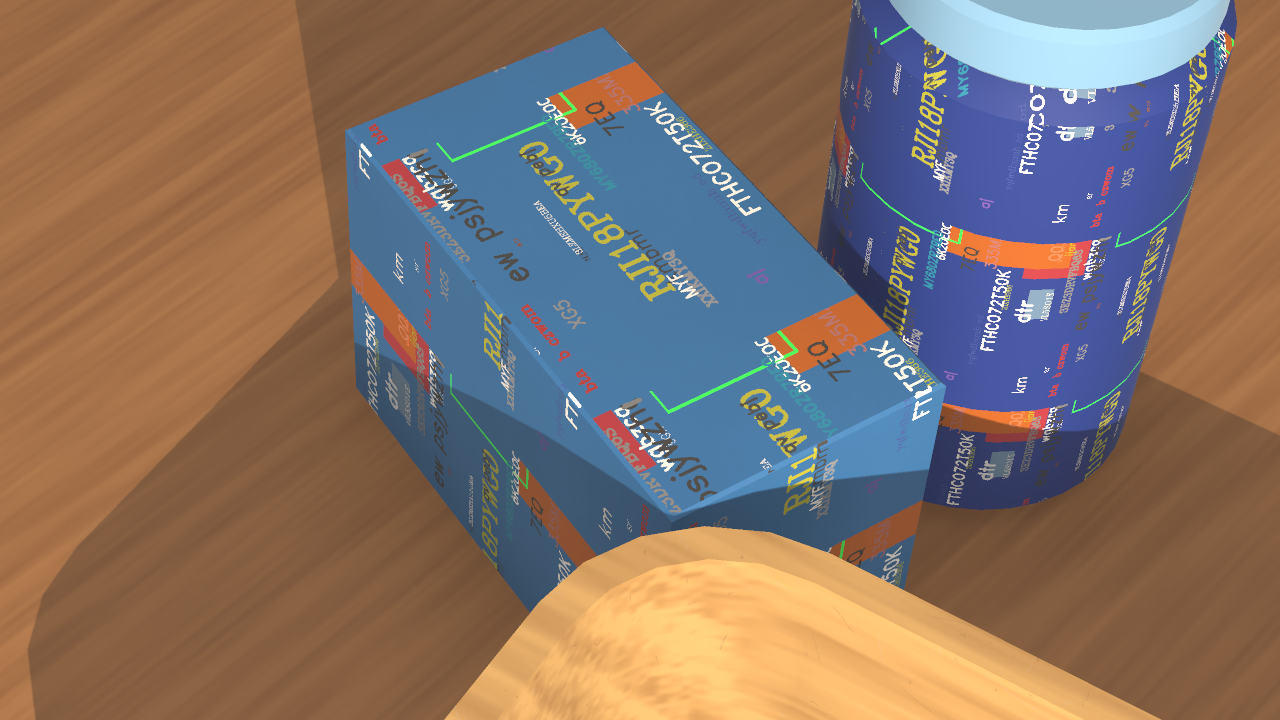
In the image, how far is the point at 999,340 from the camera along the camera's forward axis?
55.1 cm

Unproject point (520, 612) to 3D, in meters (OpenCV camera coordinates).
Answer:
(-0.026, 0.055, 0.575)

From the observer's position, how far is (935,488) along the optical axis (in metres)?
0.589

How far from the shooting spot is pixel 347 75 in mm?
686

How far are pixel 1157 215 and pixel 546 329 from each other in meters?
0.126

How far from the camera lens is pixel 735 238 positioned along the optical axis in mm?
537

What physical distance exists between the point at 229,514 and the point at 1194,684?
0.214 m

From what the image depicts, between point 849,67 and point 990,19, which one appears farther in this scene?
point 849,67

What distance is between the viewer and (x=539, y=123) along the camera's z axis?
1.827ft

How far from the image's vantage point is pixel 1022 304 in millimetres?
543

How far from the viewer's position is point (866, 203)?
0.547 meters

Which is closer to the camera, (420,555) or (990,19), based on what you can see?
(990,19)

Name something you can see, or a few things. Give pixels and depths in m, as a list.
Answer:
- box [618,330]: 0.519 m

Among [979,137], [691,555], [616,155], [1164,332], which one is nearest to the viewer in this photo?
[691,555]

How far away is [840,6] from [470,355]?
214mm

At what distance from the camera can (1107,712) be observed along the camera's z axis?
46.2 cm

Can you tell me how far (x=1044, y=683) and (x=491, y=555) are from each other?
0.155 meters

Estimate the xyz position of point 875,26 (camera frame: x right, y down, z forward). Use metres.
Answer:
(0.046, -0.065, 0.521)
